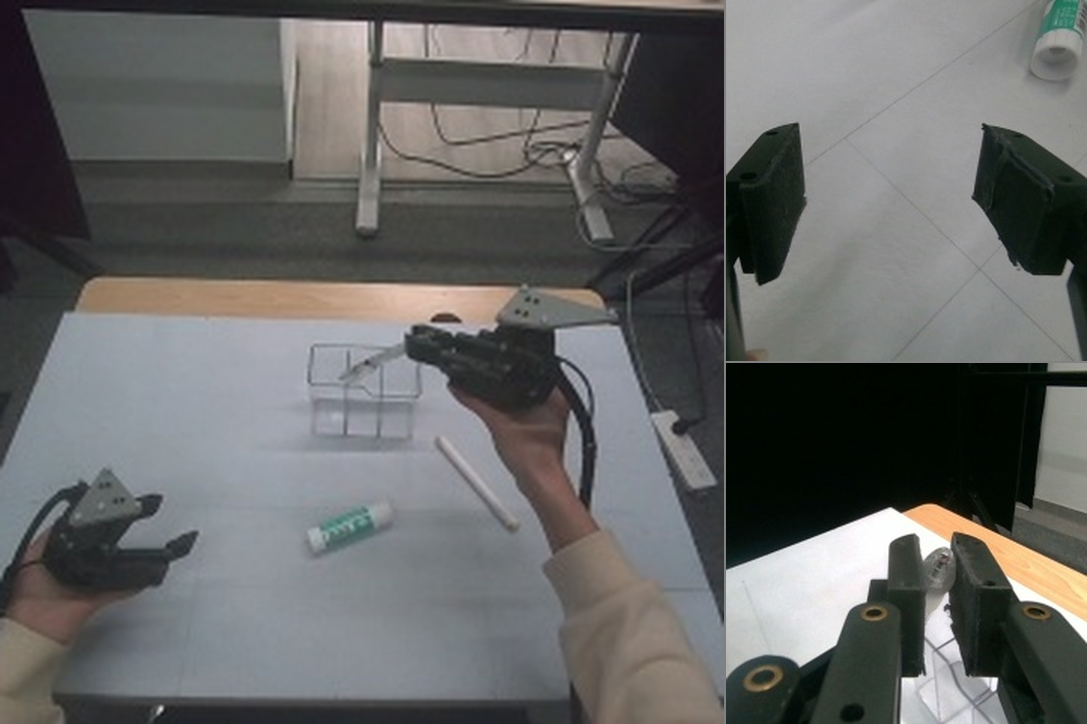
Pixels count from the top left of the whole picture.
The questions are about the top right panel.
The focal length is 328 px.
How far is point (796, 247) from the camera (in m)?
0.148
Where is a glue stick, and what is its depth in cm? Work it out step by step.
Position in the image: (1063, 35)
Edges: (1038, 34), (1082, 43)
Size in the image = √((1082 − 1038)² + (43 − 34)²) = 45 px
Actual size ≈ 2.4 cm
Distance = focal length × actual size / size in the image = 328 × 2.4 / 45 = 17.5 cm
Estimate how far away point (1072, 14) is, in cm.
18.4
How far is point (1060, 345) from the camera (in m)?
0.130
